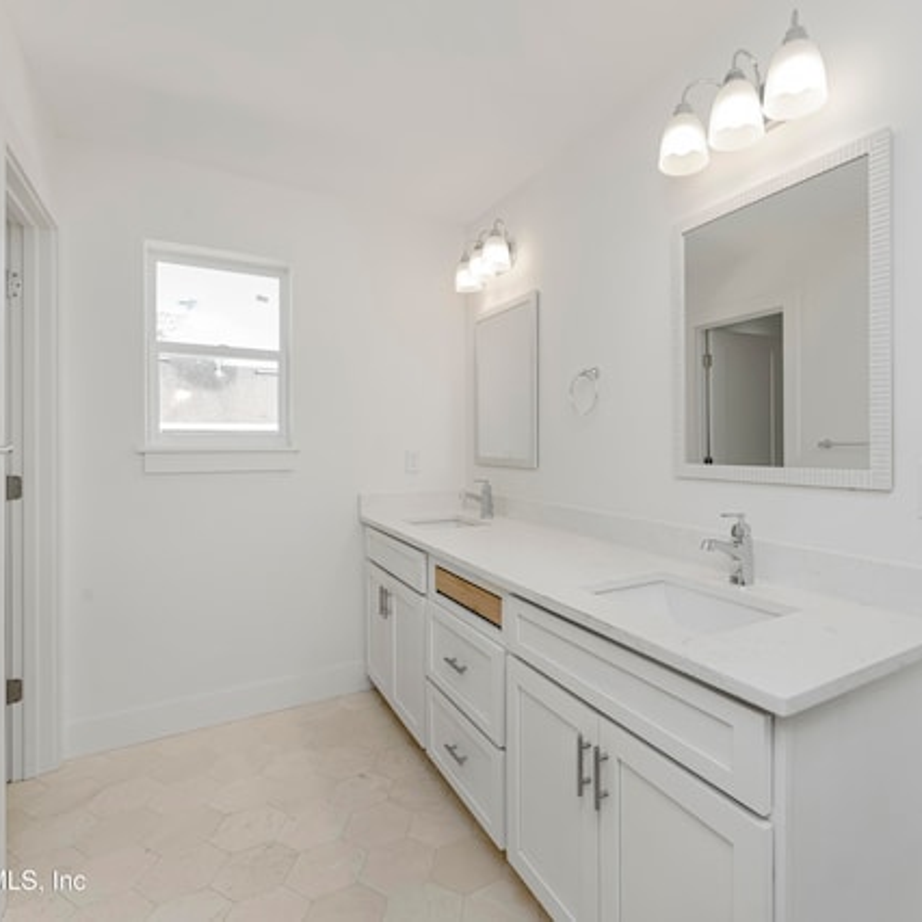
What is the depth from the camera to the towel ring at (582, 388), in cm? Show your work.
Edges: (586, 368), (582, 415)
Actual size across the line of sight ≈ 18.0 cm
Size in the image = √((586 - 582)² + (415 - 368)²) = 47 px
Focal length ≈ 600 px
Depth = focal length · actual size / size in the image = 600 · 18.0 / 47 = 229.8 cm
